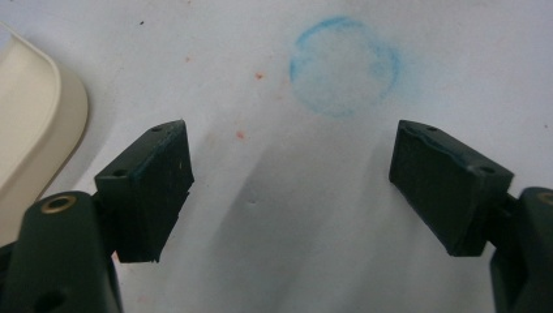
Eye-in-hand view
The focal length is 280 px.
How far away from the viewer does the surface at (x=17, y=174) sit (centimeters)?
Depth: 12.2 centimeters.
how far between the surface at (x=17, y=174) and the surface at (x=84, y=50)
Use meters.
My estimate is 0.081 meters.
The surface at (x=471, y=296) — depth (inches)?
Estimated at 3.5 inches.
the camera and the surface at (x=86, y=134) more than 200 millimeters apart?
No
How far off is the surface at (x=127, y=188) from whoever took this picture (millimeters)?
Its depth is about 70 millimeters.
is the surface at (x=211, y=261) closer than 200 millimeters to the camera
Yes
